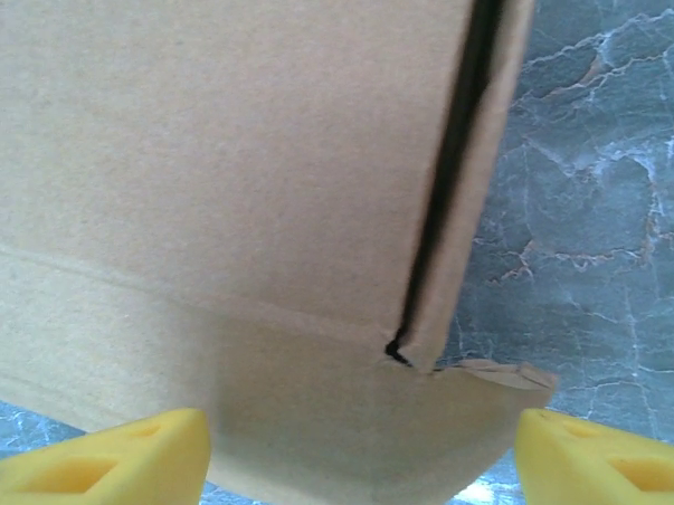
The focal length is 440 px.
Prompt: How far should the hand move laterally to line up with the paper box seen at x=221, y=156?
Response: Left: 1.3 inches

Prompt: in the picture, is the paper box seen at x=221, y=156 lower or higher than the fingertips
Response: Higher

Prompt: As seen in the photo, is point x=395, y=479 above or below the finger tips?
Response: Below

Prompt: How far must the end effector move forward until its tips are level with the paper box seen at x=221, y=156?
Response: Approx. 1.3 inches

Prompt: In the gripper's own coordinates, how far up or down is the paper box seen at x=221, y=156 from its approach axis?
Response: Up: 2.0 inches

